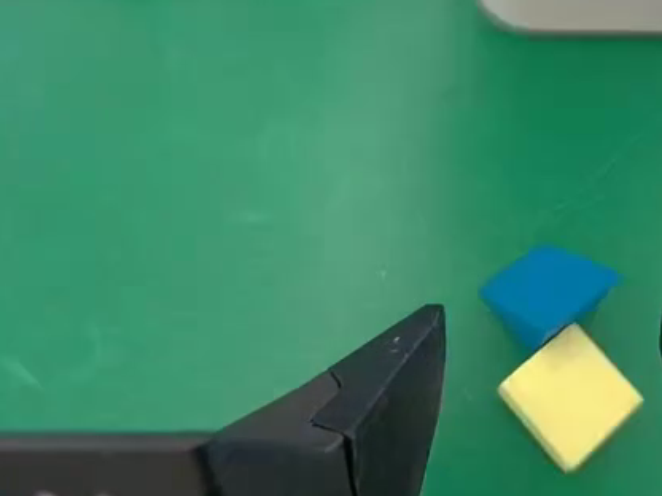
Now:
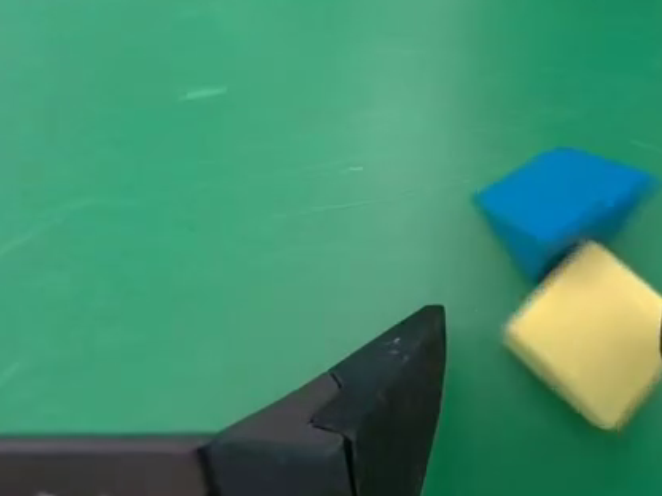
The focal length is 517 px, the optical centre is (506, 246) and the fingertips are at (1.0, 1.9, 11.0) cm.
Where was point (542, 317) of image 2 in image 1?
[532, 381]
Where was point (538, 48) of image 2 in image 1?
[514, 173]
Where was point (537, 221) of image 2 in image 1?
[530, 307]
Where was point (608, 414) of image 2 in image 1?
[572, 458]
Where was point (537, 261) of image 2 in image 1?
[530, 339]
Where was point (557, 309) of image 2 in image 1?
[543, 374]
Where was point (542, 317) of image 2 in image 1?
[532, 381]
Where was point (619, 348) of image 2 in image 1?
[585, 408]
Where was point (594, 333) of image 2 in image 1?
[569, 393]
